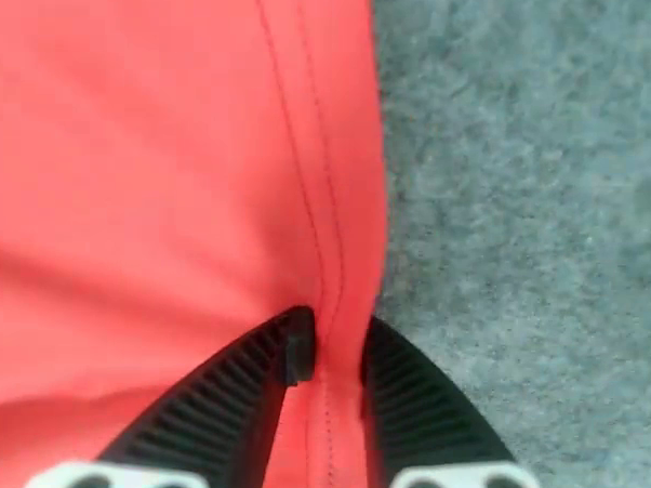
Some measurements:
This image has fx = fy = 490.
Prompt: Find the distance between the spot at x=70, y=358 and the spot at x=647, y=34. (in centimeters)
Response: 15.0 centimeters

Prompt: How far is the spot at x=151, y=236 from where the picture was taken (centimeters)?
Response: 11.4 centimeters

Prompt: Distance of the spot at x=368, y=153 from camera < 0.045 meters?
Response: No

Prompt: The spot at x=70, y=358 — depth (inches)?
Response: 5.0 inches

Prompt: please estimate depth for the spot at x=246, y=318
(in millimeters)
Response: 122 millimeters

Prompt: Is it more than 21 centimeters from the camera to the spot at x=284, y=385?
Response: No

